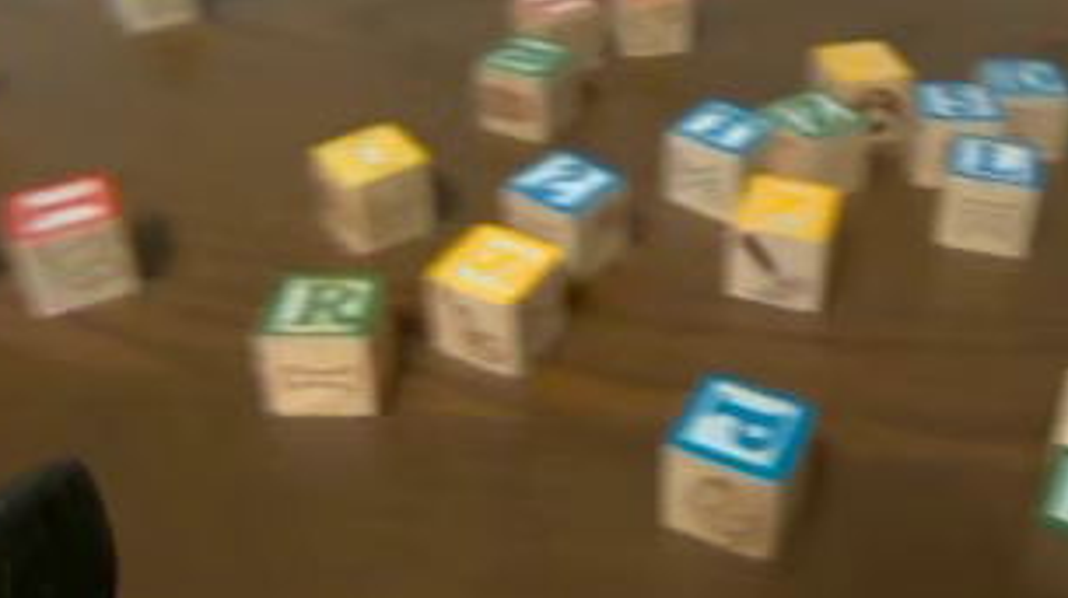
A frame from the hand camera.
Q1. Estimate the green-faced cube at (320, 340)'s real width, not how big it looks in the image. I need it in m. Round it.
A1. 0.04 meters

